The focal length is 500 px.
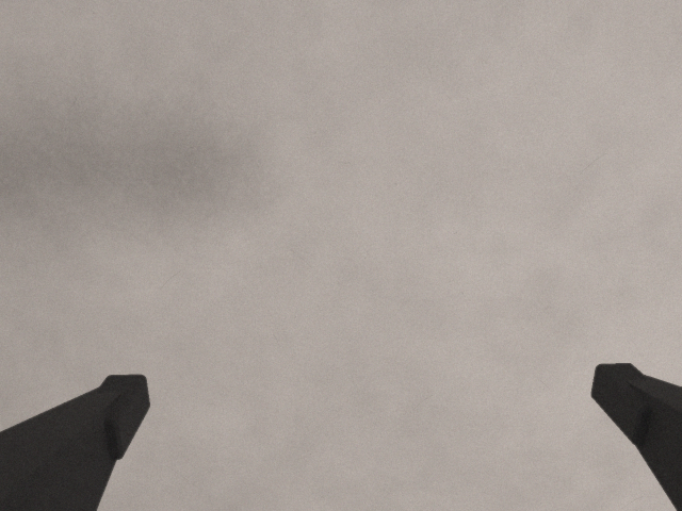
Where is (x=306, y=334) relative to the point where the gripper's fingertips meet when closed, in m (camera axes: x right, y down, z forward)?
(-0.025, 0.015, 0.160)

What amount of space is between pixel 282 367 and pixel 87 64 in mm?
174

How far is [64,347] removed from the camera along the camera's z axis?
26.4 cm

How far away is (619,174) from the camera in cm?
24.2

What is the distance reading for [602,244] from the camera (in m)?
0.25

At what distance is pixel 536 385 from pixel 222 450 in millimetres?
182

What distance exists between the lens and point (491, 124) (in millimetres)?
233

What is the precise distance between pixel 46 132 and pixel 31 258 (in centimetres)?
6.4

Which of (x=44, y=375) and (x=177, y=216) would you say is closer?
(x=177, y=216)

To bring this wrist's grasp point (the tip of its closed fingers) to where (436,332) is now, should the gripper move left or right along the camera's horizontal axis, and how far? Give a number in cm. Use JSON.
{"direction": "right", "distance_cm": 4.4}

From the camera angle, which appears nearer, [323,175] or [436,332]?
[323,175]

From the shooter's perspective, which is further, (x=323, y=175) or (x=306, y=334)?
(x=306, y=334)

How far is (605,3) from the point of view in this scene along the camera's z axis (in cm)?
21.8

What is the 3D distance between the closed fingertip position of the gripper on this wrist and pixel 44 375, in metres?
0.24

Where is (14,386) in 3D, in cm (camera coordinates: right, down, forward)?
(-17.7, 7.1, 27.1)

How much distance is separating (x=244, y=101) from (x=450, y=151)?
0.322 feet

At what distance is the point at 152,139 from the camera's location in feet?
0.76

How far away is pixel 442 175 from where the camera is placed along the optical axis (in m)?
0.24

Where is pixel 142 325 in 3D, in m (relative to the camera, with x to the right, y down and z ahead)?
(-0.104, 0.037, 0.261)

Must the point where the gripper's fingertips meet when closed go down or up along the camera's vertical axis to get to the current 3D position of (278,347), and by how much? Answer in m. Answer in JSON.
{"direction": "down", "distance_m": 0.022}

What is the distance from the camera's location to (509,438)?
290mm

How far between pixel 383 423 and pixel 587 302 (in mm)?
129

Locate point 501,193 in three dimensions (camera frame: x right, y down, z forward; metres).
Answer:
(0.078, -0.030, 0.244)

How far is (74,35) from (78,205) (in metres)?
0.08

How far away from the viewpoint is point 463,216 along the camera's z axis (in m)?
0.25
